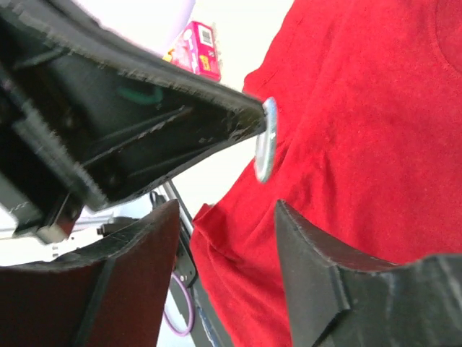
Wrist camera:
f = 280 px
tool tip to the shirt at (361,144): 0.195 metres
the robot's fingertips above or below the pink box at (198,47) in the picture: below
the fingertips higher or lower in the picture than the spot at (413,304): higher
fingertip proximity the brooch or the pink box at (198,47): the brooch
